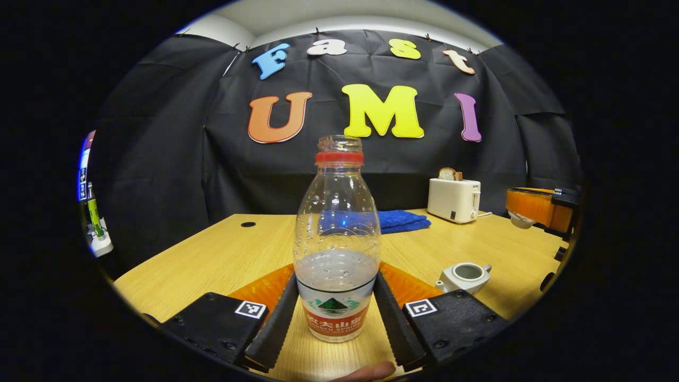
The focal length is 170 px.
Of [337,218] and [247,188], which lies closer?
[337,218]

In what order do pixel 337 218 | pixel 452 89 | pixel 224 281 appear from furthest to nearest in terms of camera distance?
pixel 452 89 → pixel 224 281 → pixel 337 218

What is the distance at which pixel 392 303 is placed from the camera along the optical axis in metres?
0.07

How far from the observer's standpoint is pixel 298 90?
1.987 ft

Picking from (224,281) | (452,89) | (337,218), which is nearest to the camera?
(337,218)

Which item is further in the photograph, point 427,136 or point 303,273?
point 427,136

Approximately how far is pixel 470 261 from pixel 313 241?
1.123 ft

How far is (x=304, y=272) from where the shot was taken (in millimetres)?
96

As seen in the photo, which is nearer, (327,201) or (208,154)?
(327,201)

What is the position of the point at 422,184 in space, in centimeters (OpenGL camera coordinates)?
(36.1, 4.4, -66.1)

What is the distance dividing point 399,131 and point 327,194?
25.59 inches

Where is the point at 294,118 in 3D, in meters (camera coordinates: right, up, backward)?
(-0.178, 0.353, -0.614)

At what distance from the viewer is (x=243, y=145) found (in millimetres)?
611

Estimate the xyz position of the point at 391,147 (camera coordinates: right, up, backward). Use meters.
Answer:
(0.212, 0.210, -0.630)

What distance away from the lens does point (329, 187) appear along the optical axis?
97 millimetres

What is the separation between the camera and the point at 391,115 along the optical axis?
23.87 inches

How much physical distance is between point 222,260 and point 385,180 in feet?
2.02

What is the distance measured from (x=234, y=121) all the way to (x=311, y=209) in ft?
2.53

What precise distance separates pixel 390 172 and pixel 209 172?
2.612 feet

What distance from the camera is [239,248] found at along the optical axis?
341mm

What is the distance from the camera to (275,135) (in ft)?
2.03

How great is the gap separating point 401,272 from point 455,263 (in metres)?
0.24

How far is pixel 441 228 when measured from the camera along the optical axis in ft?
1.46
